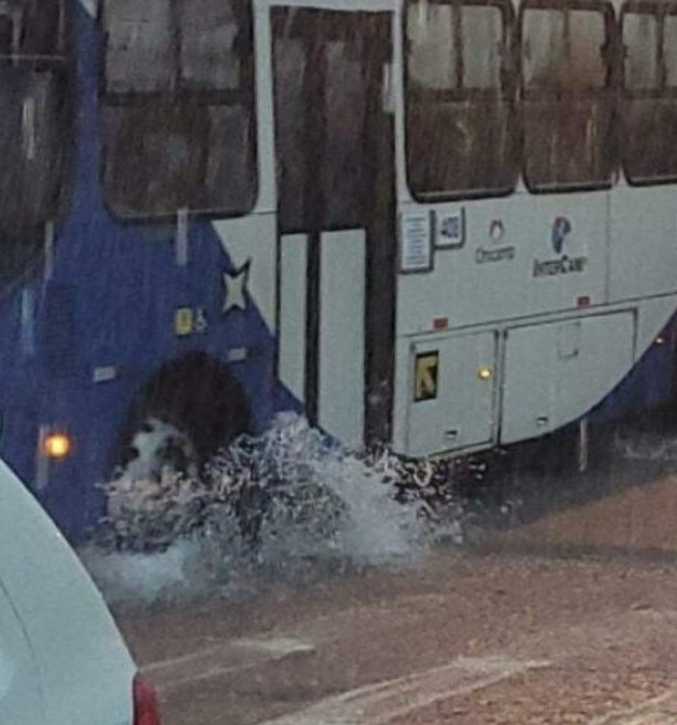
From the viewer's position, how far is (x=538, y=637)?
1678 cm

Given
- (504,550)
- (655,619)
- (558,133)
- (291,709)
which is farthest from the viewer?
(558,133)

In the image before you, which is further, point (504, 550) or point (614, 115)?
point (614, 115)

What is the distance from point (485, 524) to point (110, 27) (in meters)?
4.81

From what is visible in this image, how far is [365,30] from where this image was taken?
21.5 metres

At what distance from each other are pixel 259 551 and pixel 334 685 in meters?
5.19

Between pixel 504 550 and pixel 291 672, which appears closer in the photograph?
pixel 291 672

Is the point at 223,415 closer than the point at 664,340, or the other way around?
the point at 223,415

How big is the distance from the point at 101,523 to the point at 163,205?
1543mm

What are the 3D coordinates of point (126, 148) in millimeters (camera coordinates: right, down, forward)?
(-989, -999, 18796)

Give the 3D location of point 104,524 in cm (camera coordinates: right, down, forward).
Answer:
(-111, 77, 1905)

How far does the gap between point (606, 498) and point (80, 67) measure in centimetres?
635

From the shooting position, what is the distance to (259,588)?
1898 centimetres

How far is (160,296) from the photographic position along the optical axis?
19.1 meters

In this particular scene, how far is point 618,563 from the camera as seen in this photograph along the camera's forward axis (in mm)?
19893

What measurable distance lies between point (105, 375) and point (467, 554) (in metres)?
2.68

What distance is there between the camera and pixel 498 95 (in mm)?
23427

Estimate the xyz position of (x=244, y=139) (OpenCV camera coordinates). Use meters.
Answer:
(-0.47, -1.11, 20.00)

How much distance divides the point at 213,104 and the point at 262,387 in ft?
4.99

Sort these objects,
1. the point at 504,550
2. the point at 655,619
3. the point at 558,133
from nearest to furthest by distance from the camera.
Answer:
1. the point at 655,619
2. the point at 504,550
3. the point at 558,133

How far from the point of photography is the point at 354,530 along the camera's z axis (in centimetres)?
2083

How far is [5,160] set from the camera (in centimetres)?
1775

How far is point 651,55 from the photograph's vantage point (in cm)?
2633
